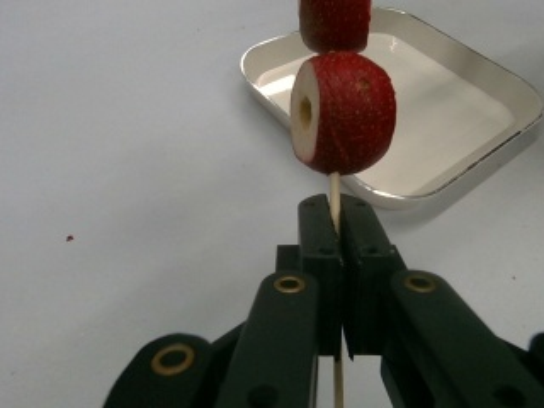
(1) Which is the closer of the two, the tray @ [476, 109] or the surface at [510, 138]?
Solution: surface at [510, 138]
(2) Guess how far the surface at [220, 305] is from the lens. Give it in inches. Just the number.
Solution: 6.2
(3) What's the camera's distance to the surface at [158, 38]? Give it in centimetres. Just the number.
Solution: 27.7
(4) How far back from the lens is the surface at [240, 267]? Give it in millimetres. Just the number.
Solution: 167
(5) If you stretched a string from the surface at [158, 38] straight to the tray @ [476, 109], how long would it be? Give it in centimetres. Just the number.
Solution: 23.0
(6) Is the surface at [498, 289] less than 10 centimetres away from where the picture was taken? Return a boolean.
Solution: false
